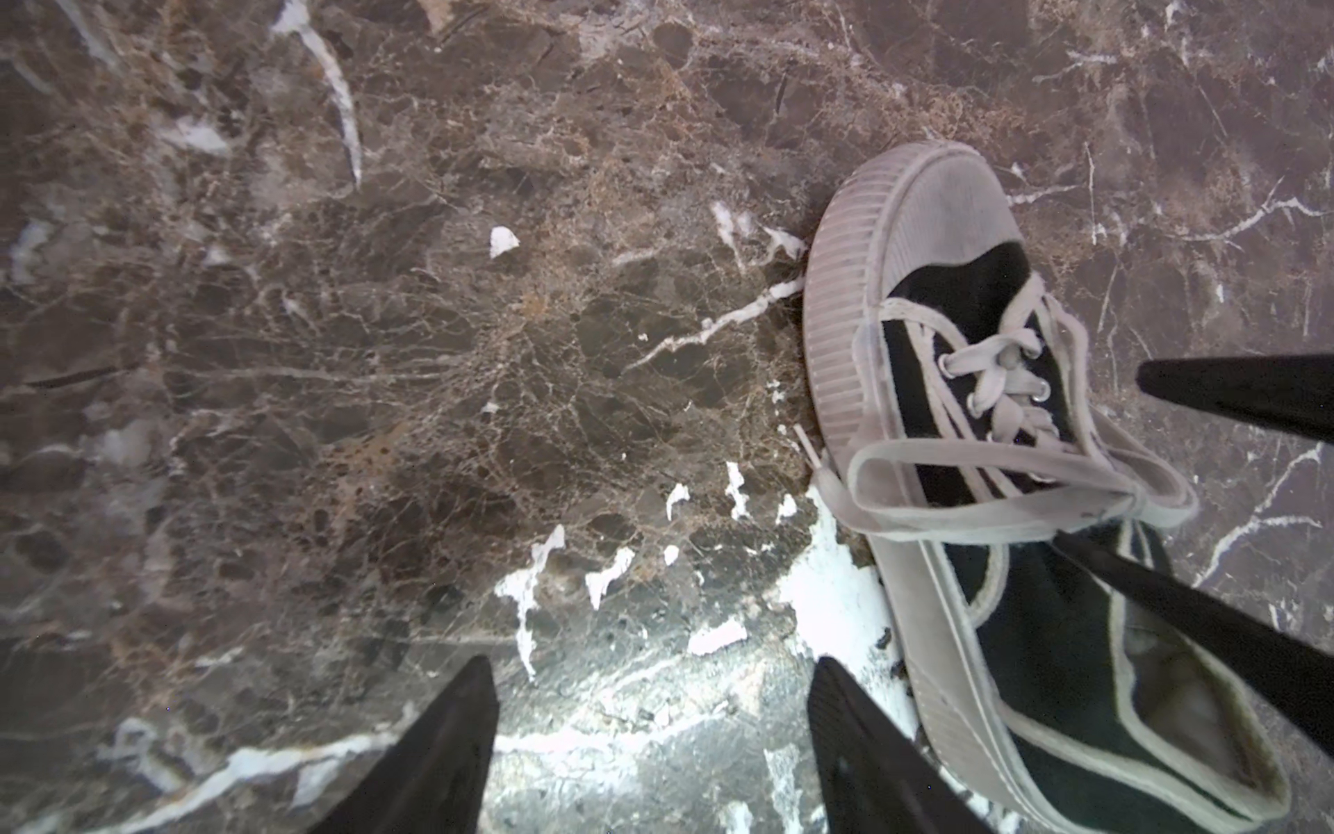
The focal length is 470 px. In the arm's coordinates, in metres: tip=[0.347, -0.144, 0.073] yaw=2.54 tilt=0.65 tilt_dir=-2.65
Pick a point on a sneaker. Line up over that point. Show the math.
Sneaker: pixel (1086, 719)
Where the gripper would land: (577, 598)
Offset right in the image ≈ 0.148 m
Offset up in the image ≈ -0.032 m
Image right, in the arm's axes = (cos(yaw), sin(yaw)) = (cos(2.54), sin(2.54)) = (-0.824, 0.566)
Image up, in the arm's axes = (-sin(yaw), cos(yaw)) = (-0.566, -0.824)
Move = offset right × image right + offset up × image up = 0.148 × (-0.824, 0.566) + (-0.032) × (-0.566, -0.824) = (-0.104, 0.110) m
Goal = tip + move = (0.347, -0.144) + (-0.104, 0.110) = (0.243, -0.034) m
Distance to move = √((-0.104)² + 0.110²) = 0.151 m
Already lined up (within 0.02 m)? 0.151 ≥ 0.02, so no
